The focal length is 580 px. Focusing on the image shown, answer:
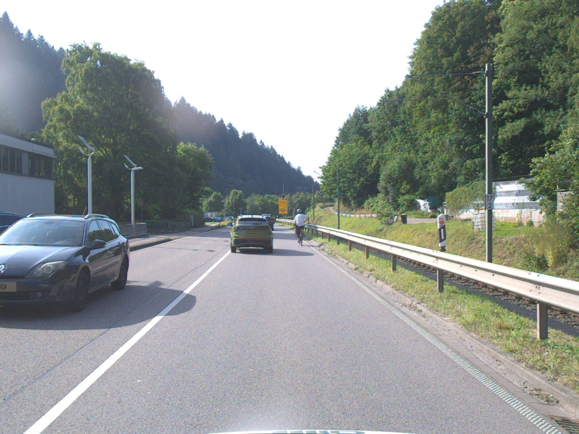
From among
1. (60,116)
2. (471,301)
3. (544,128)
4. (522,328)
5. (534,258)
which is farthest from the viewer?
(544,128)

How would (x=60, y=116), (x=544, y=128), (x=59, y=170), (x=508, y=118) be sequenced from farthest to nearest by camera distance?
(x=508, y=118) > (x=544, y=128) > (x=60, y=116) > (x=59, y=170)

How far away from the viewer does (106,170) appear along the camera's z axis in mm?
47265

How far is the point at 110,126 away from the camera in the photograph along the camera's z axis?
158 feet

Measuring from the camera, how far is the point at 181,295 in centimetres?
1104

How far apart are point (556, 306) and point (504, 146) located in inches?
2780

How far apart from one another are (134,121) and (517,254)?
34.4m

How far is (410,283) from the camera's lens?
37.4 ft

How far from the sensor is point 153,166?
50.2 meters

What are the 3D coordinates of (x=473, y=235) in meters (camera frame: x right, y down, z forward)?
(10.64, 1.05, 33.93)

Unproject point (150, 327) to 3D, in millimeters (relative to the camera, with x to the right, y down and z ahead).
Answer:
(-1885, 1435, 7926)

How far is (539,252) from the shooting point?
23170mm

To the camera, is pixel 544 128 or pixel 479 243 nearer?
pixel 479 243

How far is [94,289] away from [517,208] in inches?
1384

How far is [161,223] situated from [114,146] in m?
8.05

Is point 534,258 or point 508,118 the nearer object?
point 534,258

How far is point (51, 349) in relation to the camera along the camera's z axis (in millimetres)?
6570

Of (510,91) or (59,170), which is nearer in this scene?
(59,170)

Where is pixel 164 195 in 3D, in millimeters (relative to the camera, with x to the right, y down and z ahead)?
(-10613, -1735, 49530)

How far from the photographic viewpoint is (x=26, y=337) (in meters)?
7.12

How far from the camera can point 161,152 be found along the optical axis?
166ft

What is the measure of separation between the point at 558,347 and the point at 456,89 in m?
76.8

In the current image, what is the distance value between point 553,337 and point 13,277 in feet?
25.5
